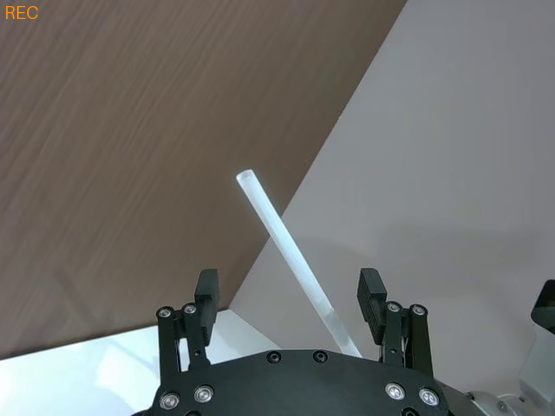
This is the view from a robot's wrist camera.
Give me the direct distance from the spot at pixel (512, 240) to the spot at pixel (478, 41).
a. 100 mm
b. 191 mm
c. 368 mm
c. 368 mm

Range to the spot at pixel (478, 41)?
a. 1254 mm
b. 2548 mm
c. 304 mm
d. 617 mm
d. 617 mm

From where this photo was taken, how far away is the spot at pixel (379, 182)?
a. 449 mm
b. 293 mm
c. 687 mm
c. 687 mm

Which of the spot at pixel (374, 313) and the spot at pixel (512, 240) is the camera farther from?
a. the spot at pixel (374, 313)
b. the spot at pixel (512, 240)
b. the spot at pixel (512, 240)

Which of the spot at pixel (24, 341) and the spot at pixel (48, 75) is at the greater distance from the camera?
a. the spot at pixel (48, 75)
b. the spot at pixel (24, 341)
b. the spot at pixel (24, 341)

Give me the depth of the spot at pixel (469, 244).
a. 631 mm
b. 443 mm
a. 631 mm

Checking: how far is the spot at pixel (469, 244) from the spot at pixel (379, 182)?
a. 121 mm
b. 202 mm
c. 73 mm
b. 202 mm

